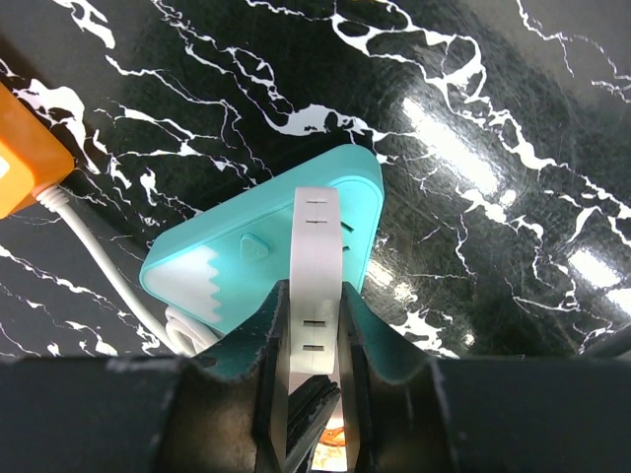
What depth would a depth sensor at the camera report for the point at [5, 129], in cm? ~19.9 cm
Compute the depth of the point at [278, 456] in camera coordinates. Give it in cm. ~7.7 cm
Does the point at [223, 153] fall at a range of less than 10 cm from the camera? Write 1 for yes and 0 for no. 0
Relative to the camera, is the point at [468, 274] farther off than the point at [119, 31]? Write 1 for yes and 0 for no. 1
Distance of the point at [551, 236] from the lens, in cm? ~21.6 cm
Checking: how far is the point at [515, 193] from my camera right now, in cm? ~20.7 cm
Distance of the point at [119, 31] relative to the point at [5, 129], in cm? ~8.0 cm
